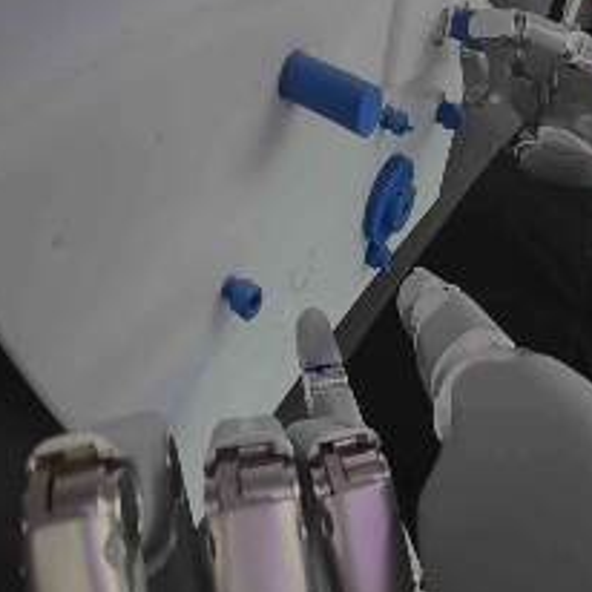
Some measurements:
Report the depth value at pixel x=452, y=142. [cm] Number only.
42.7
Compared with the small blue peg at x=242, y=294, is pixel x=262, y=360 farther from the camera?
Yes.
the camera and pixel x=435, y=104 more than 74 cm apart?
No.
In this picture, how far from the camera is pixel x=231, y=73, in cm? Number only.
12.8
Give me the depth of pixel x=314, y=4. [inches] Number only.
5.7
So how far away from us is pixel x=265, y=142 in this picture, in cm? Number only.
15.6
